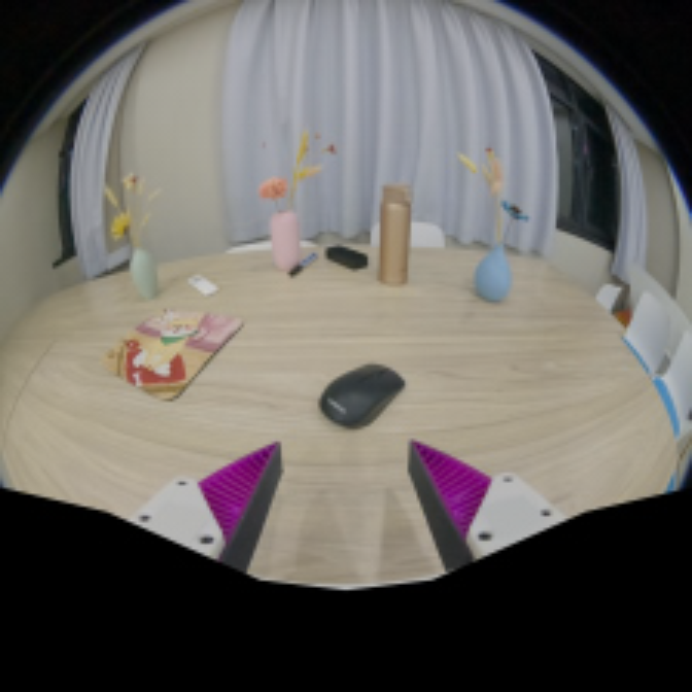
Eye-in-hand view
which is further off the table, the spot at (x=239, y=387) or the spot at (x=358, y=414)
The spot at (x=358, y=414)
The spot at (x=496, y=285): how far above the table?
4.9 centimeters
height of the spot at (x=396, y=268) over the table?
4.0 centimeters
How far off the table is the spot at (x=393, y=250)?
8.1 centimeters
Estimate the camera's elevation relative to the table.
23.8 centimeters
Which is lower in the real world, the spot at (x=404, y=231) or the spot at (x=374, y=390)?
The spot at (x=374, y=390)
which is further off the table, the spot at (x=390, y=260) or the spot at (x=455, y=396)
The spot at (x=390, y=260)
